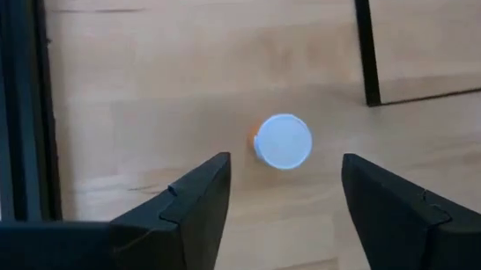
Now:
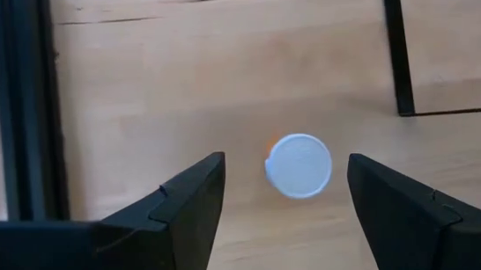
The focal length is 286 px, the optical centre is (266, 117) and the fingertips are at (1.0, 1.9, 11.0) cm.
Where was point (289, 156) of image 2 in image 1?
[275, 132]
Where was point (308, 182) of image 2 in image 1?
[291, 156]
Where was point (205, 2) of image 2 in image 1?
out of view
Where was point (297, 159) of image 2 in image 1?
[282, 135]
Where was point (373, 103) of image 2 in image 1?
[345, 95]
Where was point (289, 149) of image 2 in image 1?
[275, 127]
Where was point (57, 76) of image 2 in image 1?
[50, 62]
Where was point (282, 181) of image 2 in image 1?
[267, 154]
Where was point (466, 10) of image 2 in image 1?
[424, 17]
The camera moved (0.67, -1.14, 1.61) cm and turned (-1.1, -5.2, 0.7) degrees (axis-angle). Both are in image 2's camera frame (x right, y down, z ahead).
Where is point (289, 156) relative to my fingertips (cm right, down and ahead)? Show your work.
Match in image 1: (275, 132)
Lens distortion: small
Corrected for the turn = (275, 132) rotated by (1.1, 5.2, -0.7) degrees = (301, 126)
Disparity in y = 126 - 156 = -30 px
Pixels from centre = 126 - 117 = 9 px
Depth = (focal length * move down - pixels from centre * move ahead) / disparity = (286 * (-1.14) - 9 * 1.61) / (-30) = (-326.04 - 14.49) / (-30) = -340.53 / (-30) = 11.4 cm
Right of the camera = (x - centre x) * depth / focal length = (289 - 266) * 11.4 / 286 = 0.9 cm
Down from the camera = (y - centre y) * depth / focal length = (156 - 117) * 11.4 / 286 = 1.6 cm
Offset = (right, down, depth) - fingertips = (0.9, 1.6, 11.4) - (1.0, 1.9, 11.0) = (-0.1, -0.3, 0.4) cm
Is that point where the fingertips would close? yes
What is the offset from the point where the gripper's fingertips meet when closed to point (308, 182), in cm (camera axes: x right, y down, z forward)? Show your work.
Match in image 1: (291, 156)
Lens distortion: small
Corrected for the turn = (291, 156) rotated by (1.1, 5.2, -0.7) degrees = (318, 150)
Disparity in y = 150 - 182 = -32 px
Pixels from centre = 150 - 117 = 33 px
Depth = (focal length * move down - pixels from centre * move ahead) / disparity = (286 * (-1.14) - 33 * 1.61) / (-32) = (-326.04 - 53.13) / (-32) = -379.17 / (-32) = 11.8 cm
Right of the camera = (x - centre x) * depth / focal length = (308 - 266) * 11.8 / 286 = 1.7 cm
Down from the camera = (y - centre y) * depth / focal length = (182 - 117) * 11.8 / 286 = 2.7 cm
Offset = (right, down, depth) - fingertips = (1.7, 2.7, 11.8) - (1.0, 1.9, 11.0) = (0.7, 0.8, 0.8) cm
Is that point where the fingertips would close? maybe
